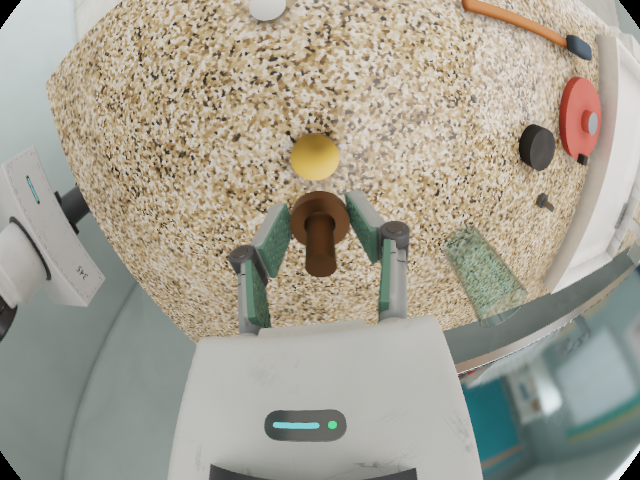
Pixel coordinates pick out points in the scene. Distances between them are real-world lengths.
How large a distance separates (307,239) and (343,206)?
0.116 ft

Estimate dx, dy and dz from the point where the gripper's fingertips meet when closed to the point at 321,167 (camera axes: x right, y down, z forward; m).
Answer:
(0.003, -0.064, 0.084)

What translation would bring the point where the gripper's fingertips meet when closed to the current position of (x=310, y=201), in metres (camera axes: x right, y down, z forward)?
(-0.005, -0.011, -0.010)

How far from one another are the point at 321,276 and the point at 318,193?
0.056 m

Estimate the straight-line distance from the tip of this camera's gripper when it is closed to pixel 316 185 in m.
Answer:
0.123

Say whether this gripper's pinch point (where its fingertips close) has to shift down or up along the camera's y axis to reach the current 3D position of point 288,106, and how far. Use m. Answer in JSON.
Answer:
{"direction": "up", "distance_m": 0.125}

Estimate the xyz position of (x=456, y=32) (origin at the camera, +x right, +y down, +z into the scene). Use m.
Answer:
(0.151, -0.230, 0.149)

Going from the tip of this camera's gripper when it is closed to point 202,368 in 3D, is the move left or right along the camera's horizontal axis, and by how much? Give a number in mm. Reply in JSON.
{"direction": "left", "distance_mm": 34}

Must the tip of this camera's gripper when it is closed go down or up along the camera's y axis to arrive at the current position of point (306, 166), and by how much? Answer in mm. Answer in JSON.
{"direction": "up", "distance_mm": 65}

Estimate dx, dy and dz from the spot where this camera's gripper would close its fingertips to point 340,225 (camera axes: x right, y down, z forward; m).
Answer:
(0.015, 0.004, 0.002)

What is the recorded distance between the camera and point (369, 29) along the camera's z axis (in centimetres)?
16.0

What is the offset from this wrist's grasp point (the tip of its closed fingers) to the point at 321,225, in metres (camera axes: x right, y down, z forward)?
(0.002, 0.005, -0.014)

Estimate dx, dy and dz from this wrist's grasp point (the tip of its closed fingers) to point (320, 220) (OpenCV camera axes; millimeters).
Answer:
(1, 2, -10)

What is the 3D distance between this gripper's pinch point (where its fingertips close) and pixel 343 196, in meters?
0.131

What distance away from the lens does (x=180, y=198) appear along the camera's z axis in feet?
0.891

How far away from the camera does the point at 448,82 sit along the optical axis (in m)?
0.189

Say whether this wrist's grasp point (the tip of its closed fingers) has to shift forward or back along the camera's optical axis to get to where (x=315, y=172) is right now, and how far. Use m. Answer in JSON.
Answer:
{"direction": "forward", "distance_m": 0.088}

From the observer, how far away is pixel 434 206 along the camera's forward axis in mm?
287

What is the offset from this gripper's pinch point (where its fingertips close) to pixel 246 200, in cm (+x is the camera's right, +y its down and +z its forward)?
(-9.2, -3.5, 12.1)

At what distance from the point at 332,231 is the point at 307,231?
0.016 meters
